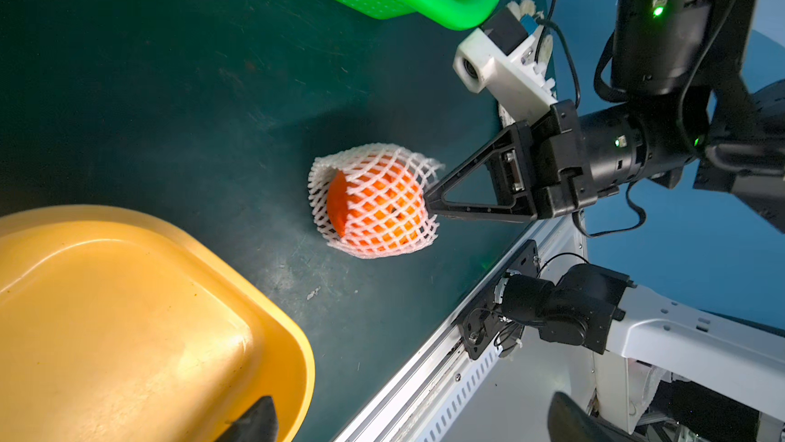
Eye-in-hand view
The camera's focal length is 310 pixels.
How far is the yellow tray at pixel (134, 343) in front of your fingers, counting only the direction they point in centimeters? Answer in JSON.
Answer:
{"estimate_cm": 6.8}
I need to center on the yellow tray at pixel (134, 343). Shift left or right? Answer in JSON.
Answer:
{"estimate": "left"}
